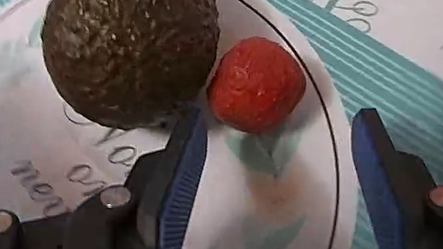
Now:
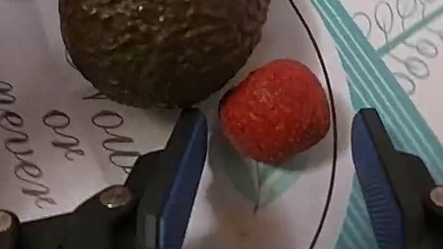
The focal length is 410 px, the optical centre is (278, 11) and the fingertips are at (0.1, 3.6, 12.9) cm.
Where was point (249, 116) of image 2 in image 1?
[233, 94]
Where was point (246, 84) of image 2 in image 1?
[221, 68]
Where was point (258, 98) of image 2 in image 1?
[234, 75]
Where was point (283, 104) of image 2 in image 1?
[256, 72]
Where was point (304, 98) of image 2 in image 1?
[273, 62]
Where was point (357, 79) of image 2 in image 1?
[315, 37]
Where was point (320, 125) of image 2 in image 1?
[296, 78]
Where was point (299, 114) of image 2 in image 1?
[272, 75]
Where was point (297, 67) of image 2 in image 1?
[258, 40]
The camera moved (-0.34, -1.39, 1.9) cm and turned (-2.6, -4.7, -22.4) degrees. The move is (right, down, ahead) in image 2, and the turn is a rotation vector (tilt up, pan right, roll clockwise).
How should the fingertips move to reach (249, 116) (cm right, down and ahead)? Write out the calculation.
In image 1: (233, 94)
Lens distortion: small
Corrected for the turn = (233, 94) rotated by (2.6, 4.7, 22.4) degrees = (242, 58)
Parallax in y = 58 - 116 = -58 px
Pixels from centre = 58 - 11 = 47 px
Depth = (focal length * move down - pixels from centre * move ahead) / parallax = (410 * (-1.39) - 47 * 1.9) / (-58) = (-569.9 - 89.3) / (-58) = -659.2 / (-58) = 11.4 cm
Right of the camera = (x - centre x) * depth / focal length = (249 - 278) * 11.4 / 410 = -0.8 cm
Down from the camera = (y - centre y) * depth / focal length = (116 - 11) * 11.4 / 410 = 2.9 cm
From the fingertips = (right, down, depth) - fingertips = (-0.8, 2.9, 11.4) - (0.1, 3.6, 12.9) = (-0.9, -0.7, -1.5) cm
Would closing now pinch that exact spot? maybe
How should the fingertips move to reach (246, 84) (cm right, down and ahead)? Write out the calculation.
In image 1: (221, 68)
Lens distortion: small
Corrected for the turn = (221, 68) rotated by (2.6, 4.7, 22.4) degrees = (241, 30)
Parallax in y = 30 - 84 = -54 px
Pixels from centre = 30 - 11 = 19 px
Depth = (focal length * move down - pixels from centre * move ahead) / parallax = (410 * (-1.39) - 19 * 1.9) / (-54) = (-569.9 - 36.1) / (-54) = -606 / (-54) = 11.2 cm
Right of the camera = (x - centre x) * depth / focal length = (246 - 278) * 11.2 / 410 = -0.9 cm
Down from the camera = (y - centre y) * depth / focal length = (84 - 11) * 11.2 / 410 = 2.0 cm
From the fingertips = (right, down, depth) - fingertips = (-0.9, 2.0, 11.2) - (0.1, 3.6, 12.9) = (-1.0, -1.6, -1.7) cm
Would closing now pinch that exact spot? no
